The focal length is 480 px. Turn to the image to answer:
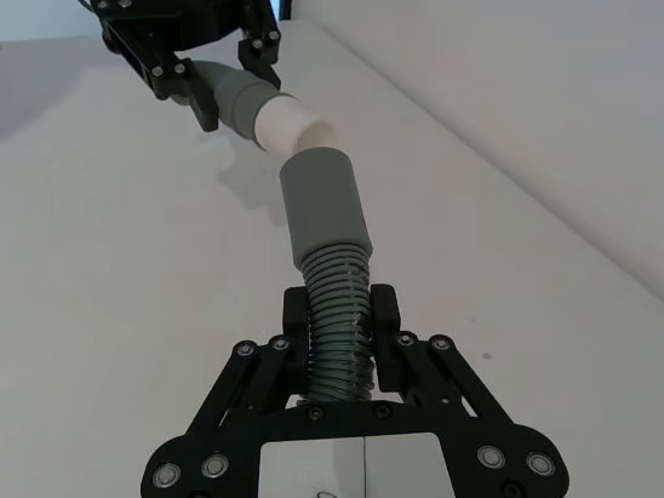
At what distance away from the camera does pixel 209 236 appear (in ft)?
1.107

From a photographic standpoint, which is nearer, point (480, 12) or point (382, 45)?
point (480, 12)

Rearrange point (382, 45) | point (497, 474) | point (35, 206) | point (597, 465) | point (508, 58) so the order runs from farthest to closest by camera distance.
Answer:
1. point (382, 45)
2. point (508, 58)
3. point (35, 206)
4. point (597, 465)
5. point (497, 474)

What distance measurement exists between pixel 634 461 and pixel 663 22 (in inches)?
11.52

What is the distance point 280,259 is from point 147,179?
0.471 feet

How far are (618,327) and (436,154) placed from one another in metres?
0.242

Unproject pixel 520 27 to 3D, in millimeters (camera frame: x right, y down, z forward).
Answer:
(173, -204, 440)

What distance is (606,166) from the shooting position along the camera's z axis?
0.403m

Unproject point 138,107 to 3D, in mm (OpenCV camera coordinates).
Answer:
(-195, -143, 475)

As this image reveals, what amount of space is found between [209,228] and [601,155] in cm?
33.0

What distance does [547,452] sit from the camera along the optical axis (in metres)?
0.105

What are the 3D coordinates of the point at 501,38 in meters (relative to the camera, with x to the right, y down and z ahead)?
(0.164, -0.204, 0.463)

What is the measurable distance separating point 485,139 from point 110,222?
0.382 metres

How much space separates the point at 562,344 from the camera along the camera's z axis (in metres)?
0.322

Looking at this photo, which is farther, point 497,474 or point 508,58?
point 508,58

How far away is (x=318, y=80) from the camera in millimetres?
608

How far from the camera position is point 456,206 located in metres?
0.431

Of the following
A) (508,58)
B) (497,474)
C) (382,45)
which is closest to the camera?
(497,474)

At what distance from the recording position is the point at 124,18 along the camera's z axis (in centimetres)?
21.3

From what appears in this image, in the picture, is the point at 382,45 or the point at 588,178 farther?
the point at 382,45

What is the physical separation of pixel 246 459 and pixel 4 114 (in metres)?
0.507

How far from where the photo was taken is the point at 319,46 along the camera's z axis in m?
0.687

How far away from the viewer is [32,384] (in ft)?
0.833
